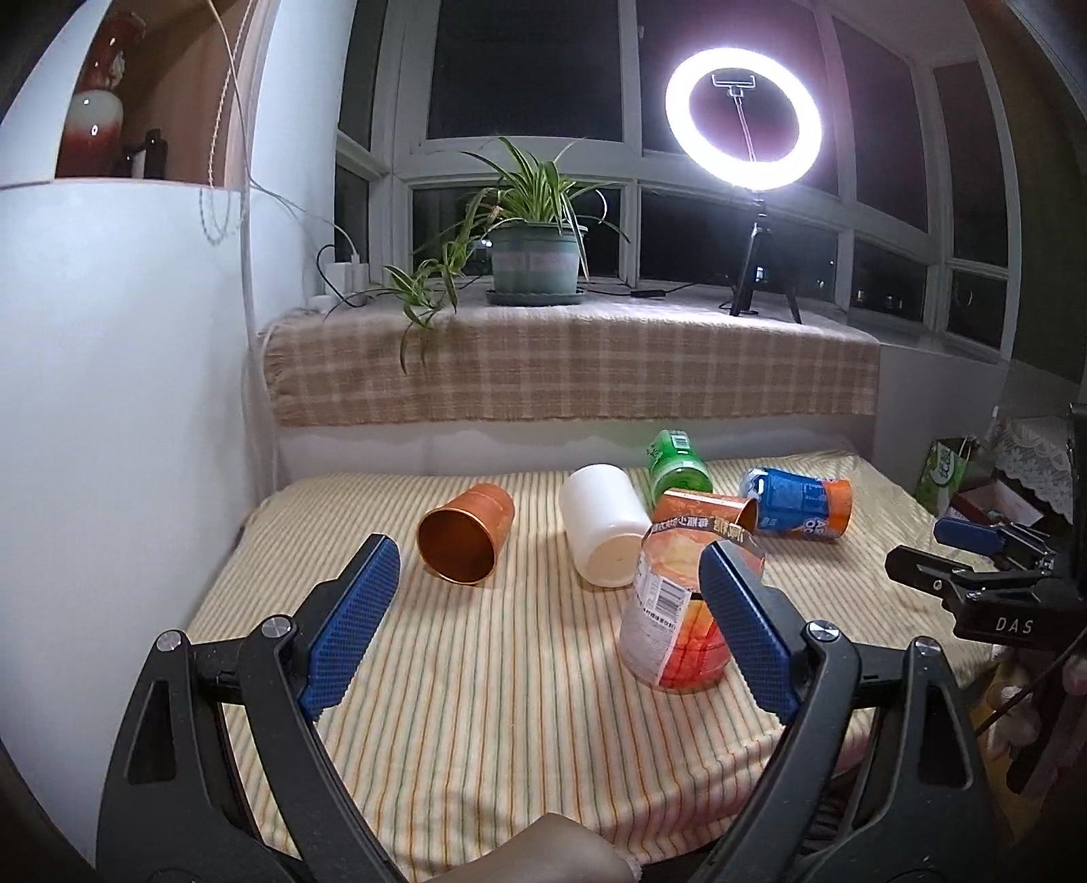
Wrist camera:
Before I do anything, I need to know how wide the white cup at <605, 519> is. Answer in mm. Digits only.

66

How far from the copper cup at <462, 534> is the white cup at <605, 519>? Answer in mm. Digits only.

136

